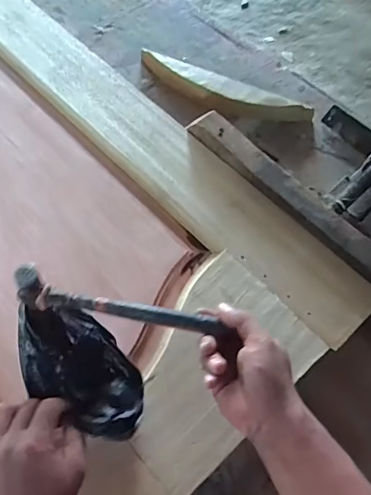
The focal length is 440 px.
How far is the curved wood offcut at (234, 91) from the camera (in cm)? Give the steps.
Endpoints: (142, 63), (310, 121)
Real span ≈ 34.6 cm
Apparent span = √((310 - 142)² + (121 - 63)²) = 178 px
Distance = focal length × real span / apparent span = 440 × 34.6 / 178 = 85.5 cm
